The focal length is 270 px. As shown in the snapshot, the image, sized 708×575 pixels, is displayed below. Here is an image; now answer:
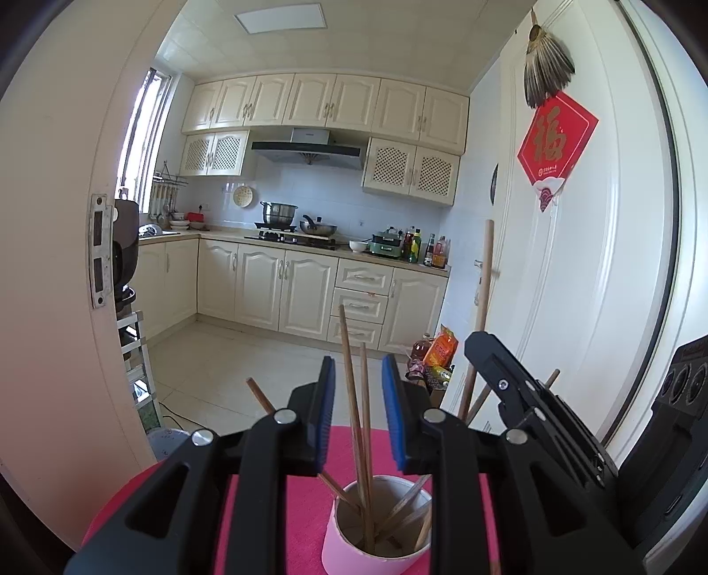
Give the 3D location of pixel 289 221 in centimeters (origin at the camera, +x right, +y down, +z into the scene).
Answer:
(-55.7, -61.2, 218.4)

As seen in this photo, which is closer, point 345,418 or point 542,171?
point 542,171

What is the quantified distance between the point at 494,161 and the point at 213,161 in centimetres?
230.0

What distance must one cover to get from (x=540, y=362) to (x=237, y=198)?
2.657 metres

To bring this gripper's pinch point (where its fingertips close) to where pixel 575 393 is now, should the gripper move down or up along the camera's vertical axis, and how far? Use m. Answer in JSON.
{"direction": "down", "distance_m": 0.155}

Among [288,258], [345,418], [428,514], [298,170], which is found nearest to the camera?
[428,514]

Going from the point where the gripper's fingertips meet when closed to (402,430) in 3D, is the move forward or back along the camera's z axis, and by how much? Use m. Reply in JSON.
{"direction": "back", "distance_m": 0.053}

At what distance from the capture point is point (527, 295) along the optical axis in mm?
648

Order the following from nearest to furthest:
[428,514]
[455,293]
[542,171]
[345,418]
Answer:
1. [428,514]
2. [542,171]
3. [345,418]
4. [455,293]

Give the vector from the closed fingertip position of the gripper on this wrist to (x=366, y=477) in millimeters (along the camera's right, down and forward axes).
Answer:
(8, 101, 39)

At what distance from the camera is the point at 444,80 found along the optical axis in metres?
1.573

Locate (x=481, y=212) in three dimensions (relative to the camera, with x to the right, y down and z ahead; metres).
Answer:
(0.734, -0.483, 1.421)

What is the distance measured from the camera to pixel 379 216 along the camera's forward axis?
2313 mm

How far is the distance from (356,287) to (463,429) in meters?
1.926

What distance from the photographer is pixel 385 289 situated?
1.981m

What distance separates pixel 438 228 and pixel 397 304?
836mm

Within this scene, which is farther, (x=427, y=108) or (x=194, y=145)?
(x=194, y=145)

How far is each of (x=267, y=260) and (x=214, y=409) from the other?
1.172m

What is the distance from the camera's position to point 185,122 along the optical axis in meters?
1.867

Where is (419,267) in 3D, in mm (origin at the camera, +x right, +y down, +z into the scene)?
(455, -198, 1925)

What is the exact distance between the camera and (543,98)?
501 millimetres

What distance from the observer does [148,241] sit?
135.4cm

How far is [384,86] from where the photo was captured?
1.716m

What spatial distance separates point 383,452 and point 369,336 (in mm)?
1759

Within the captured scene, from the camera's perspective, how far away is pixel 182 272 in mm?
1818

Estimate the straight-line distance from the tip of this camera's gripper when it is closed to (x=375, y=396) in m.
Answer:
1.612

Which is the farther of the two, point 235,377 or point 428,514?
point 235,377
